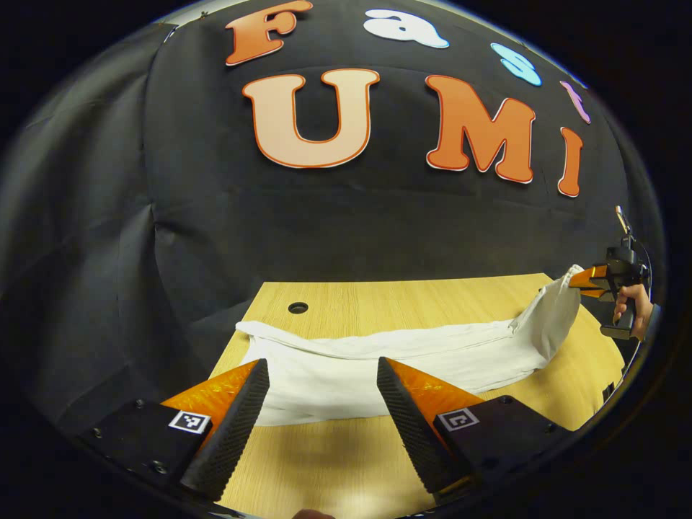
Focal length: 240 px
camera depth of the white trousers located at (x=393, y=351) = 37.4 centimetres
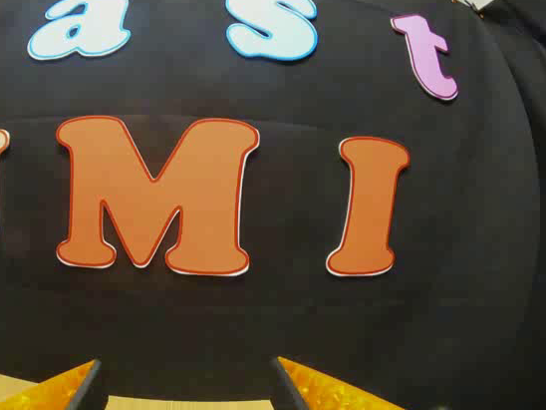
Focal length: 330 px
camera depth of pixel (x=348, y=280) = 64.8 centimetres
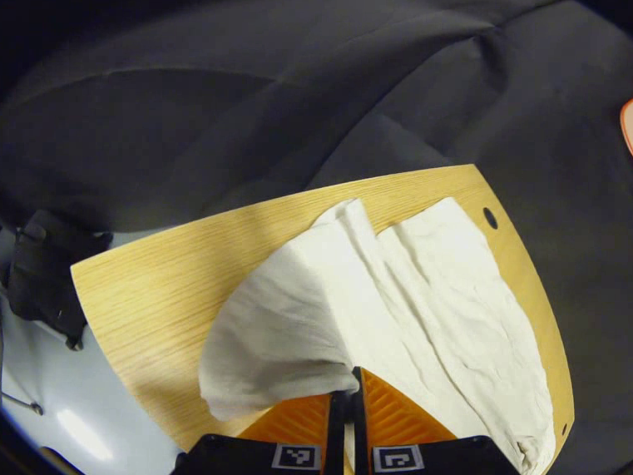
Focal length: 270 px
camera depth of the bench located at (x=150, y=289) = 17.7 centimetres
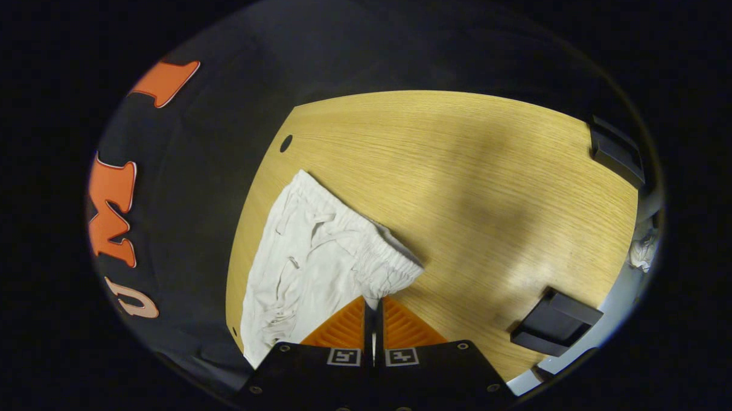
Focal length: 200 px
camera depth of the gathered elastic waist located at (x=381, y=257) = 15.2 centimetres
